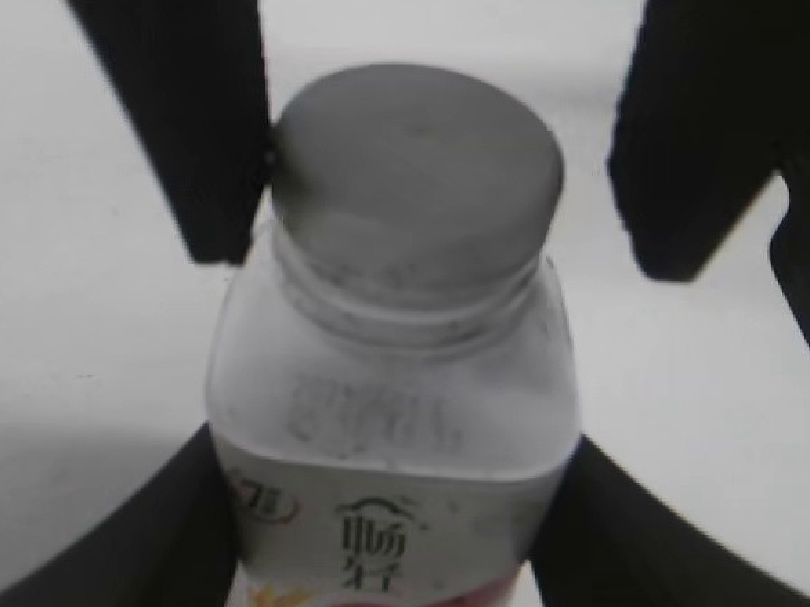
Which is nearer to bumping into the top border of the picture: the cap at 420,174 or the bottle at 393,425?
the cap
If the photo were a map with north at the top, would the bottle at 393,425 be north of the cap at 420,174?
no
